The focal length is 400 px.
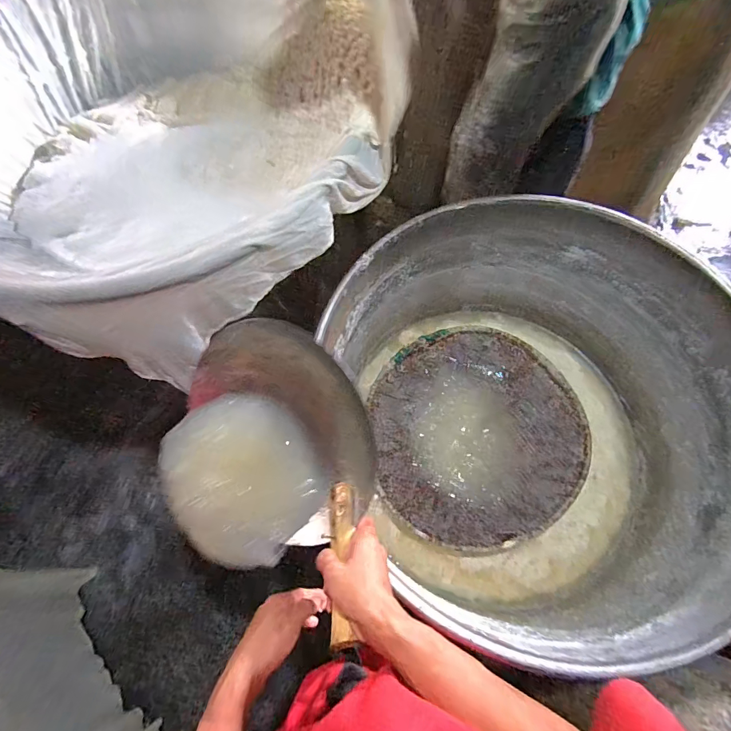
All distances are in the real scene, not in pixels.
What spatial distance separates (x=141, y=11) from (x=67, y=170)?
0.471 meters

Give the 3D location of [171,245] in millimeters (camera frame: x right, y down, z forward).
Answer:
(-370, -229, 771)

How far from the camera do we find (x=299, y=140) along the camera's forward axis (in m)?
0.811

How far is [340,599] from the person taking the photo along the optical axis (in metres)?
0.413

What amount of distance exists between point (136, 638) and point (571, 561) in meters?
1.254

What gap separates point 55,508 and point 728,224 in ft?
9.386

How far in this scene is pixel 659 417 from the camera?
0.931 meters

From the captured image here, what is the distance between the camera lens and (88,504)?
1421 millimetres

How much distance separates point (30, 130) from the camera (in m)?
0.906

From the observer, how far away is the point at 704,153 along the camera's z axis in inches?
74.33

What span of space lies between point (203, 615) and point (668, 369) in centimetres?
148.7

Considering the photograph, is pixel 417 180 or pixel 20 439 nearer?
pixel 417 180

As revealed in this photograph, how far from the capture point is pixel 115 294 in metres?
0.595

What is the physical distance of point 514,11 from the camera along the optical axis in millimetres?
674

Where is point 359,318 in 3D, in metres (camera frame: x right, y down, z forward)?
(-0.013, -0.102, 0.883)

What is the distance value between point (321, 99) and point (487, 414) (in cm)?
82.2

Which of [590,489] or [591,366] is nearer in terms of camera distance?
[590,489]

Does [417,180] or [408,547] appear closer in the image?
[408,547]

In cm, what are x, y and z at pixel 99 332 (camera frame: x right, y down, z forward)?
(-42.5, -5.3, 64.5)

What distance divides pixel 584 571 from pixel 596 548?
0.061 metres

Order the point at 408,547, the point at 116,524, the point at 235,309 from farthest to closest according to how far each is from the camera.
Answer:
the point at 116,524, the point at 408,547, the point at 235,309

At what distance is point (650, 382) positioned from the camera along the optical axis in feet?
3.127

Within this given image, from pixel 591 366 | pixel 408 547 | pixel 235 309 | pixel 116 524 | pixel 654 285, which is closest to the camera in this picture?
pixel 235 309
